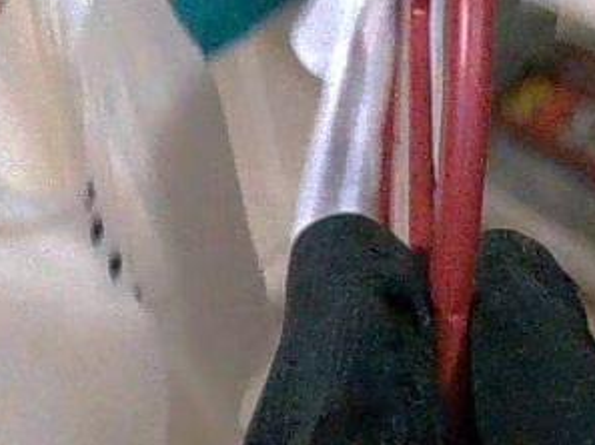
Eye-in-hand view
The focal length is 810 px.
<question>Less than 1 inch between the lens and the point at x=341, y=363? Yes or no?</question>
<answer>no</answer>
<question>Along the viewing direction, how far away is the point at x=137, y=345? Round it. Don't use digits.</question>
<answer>sixteen inches</answer>
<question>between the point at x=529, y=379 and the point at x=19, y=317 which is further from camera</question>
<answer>the point at x=19, y=317</answer>
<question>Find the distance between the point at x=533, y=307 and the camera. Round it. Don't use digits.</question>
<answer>three inches</answer>
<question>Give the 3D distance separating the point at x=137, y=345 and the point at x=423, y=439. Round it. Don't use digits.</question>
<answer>fourteen inches</answer>
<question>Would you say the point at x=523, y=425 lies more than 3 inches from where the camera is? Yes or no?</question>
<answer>no</answer>
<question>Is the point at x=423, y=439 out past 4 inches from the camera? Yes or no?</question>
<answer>no</answer>
